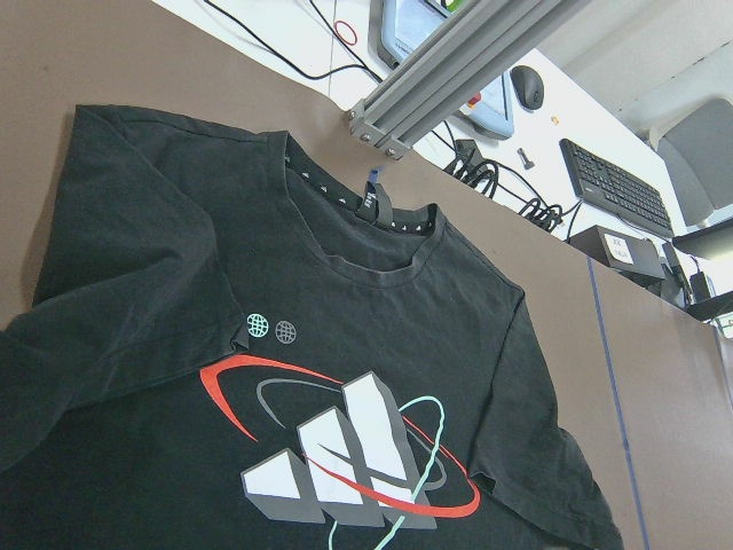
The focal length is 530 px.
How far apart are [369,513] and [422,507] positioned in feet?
0.173

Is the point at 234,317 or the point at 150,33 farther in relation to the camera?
the point at 150,33

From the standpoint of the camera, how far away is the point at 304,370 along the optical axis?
39.3 cm

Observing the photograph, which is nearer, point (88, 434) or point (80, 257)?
point (88, 434)

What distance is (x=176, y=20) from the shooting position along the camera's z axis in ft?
1.467

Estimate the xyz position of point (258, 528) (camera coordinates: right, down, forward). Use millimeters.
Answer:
(-66, 153, 325)

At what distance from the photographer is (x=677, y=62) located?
201.9 centimetres

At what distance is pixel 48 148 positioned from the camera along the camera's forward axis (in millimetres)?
340

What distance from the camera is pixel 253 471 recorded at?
34.0 cm

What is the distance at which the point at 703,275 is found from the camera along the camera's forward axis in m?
1.316

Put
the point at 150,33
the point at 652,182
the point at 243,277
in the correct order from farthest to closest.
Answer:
the point at 652,182 > the point at 150,33 > the point at 243,277

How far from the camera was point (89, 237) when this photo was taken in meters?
0.319

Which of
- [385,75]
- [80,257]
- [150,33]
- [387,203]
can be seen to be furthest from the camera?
[385,75]

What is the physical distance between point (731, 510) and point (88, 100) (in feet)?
3.069

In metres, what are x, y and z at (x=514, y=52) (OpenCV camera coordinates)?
(0.122, -0.186, 0.439)

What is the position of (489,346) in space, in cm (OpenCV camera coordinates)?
(12.5, 7.0, 54.3)

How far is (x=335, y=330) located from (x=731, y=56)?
2.238 meters

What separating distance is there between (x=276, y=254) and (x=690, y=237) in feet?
2.807

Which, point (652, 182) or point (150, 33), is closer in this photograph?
point (150, 33)

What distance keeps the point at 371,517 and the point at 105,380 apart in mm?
204

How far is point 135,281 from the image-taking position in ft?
0.976

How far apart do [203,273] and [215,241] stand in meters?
0.026

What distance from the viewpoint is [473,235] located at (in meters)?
0.610
